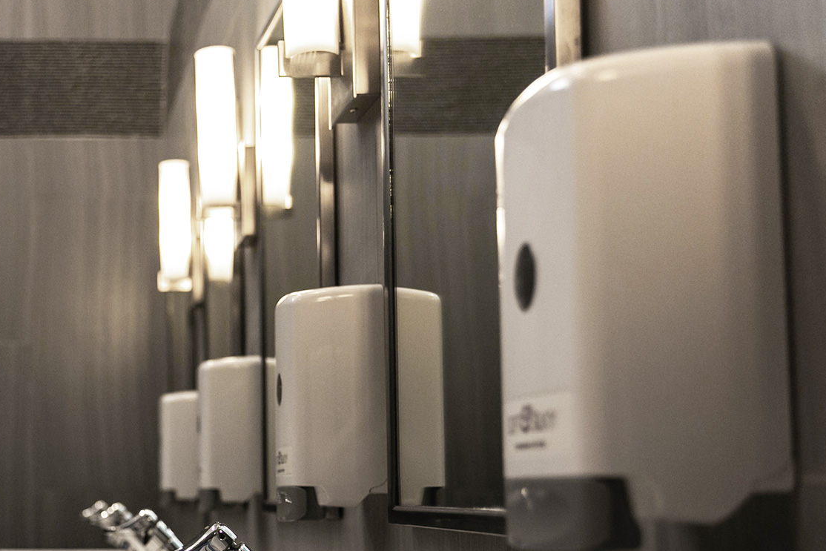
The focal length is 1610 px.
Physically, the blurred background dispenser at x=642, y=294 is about 0.25 m in length.
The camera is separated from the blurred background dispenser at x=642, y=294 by 0.82 m.
